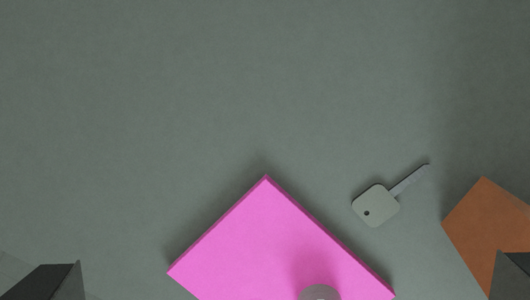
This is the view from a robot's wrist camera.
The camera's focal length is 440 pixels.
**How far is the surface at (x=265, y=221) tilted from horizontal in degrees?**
0

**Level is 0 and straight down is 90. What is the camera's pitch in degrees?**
70

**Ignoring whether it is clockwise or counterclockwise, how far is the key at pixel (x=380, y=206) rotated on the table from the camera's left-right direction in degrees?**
43

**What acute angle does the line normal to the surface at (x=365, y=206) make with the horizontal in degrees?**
90

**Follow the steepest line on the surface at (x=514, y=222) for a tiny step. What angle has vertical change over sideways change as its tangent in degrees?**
90

